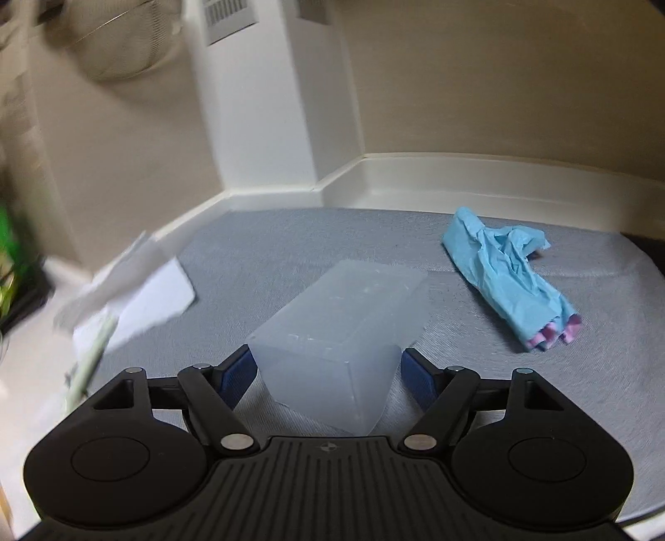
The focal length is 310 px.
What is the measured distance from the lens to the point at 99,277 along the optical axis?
0.254m

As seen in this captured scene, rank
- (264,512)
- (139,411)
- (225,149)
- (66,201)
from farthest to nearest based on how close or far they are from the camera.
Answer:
(225,149)
(66,201)
(139,411)
(264,512)

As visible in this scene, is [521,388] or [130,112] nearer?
[521,388]

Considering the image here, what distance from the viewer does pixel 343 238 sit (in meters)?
0.287

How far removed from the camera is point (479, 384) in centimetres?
8.2

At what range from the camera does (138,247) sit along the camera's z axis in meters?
0.281

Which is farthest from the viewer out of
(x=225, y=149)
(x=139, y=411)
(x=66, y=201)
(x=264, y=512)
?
(x=225, y=149)

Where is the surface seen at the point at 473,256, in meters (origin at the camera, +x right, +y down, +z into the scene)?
(0.109, -0.015, 0.211)

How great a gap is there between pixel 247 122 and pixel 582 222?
1.472 ft

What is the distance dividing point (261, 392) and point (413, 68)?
0.415 m

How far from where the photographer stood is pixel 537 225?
10.08 inches

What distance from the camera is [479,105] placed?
32.9 centimetres

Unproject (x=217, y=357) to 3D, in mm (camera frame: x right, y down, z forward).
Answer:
(-71, 52, 189)

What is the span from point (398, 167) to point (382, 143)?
4.4cm

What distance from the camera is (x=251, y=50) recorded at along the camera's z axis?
273 mm

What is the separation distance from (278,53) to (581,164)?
420 mm

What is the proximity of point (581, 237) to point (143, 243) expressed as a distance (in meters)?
0.446

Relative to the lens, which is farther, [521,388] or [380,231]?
[380,231]

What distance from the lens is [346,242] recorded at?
0.281 meters

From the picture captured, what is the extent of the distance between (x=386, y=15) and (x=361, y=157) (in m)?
0.221

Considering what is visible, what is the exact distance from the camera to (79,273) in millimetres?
253

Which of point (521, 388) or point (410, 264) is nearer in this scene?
point (521, 388)

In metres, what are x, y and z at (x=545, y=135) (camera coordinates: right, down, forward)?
(0.297, -0.192, 0.308)
